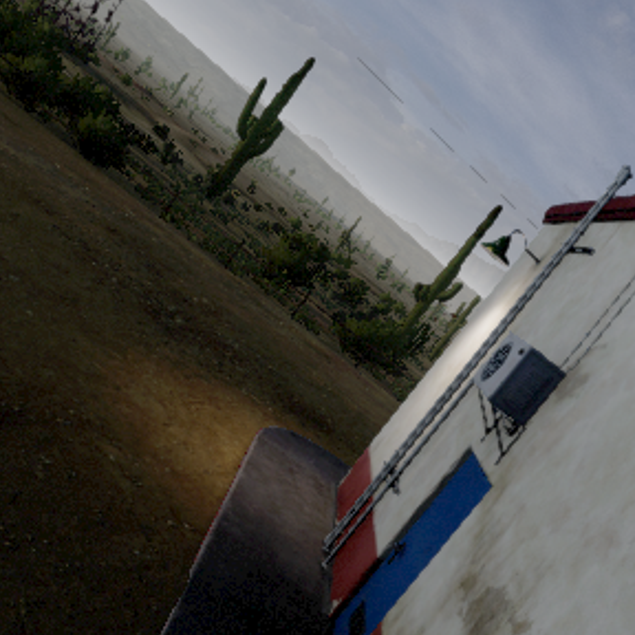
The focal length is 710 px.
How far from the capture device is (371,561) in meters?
6.61

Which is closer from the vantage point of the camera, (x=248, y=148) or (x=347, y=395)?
(x=347, y=395)

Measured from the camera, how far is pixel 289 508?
8.46 m

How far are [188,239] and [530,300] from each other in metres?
16.6

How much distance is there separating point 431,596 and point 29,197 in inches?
439

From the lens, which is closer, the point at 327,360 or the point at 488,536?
the point at 488,536

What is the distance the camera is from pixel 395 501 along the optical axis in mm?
7205

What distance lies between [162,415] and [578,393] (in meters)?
5.24

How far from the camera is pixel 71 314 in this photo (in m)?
9.72

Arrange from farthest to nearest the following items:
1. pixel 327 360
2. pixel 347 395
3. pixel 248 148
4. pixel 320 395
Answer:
pixel 248 148
pixel 327 360
pixel 347 395
pixel 320 395

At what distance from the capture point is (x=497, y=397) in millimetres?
5346

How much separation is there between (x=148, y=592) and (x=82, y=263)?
7582mm

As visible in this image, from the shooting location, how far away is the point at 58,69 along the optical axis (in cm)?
3171

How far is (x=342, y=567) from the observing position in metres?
7.30

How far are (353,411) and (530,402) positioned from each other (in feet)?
33.3

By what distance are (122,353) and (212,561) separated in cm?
398

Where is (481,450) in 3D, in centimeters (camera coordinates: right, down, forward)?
(147, 119, 597)

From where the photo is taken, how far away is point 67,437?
6821 millimetres

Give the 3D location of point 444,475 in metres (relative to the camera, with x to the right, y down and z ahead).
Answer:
(1.22, 1.51, 6.43)

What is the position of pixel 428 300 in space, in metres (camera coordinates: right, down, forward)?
(6.88, -0.80, 41.85)

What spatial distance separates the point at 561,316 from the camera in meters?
6.49

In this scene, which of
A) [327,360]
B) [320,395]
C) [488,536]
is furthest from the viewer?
[327,360]
